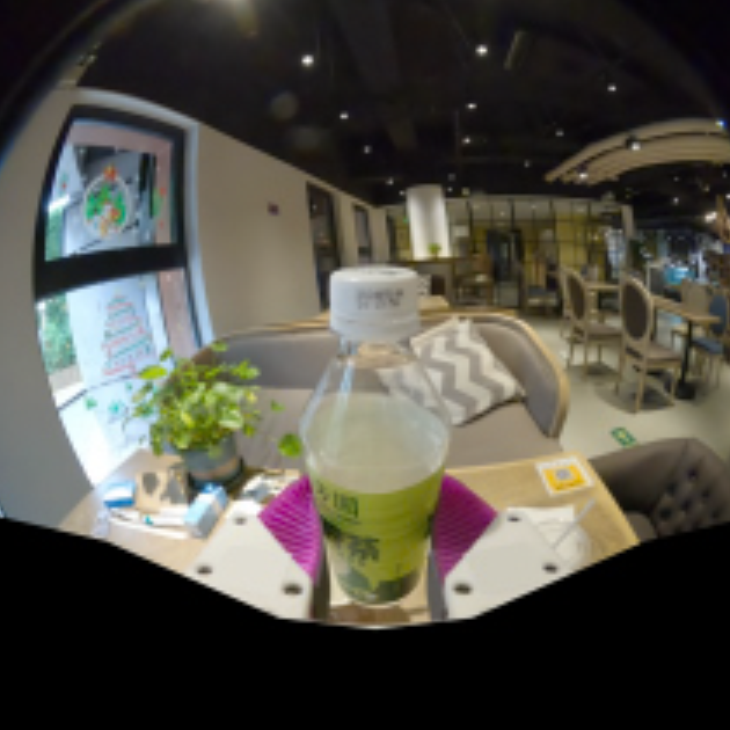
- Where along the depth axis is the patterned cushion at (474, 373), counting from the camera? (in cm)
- roughly 114.2 centimeters
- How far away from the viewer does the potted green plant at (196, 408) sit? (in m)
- roughly 0.481 meters
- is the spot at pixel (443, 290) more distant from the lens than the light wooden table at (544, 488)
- yes
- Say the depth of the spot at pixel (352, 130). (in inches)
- roughly 117.2 inches
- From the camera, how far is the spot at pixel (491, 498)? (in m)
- roughly 0.456 meters
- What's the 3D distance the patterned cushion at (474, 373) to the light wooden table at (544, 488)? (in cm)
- roughly 73.2 centimeters
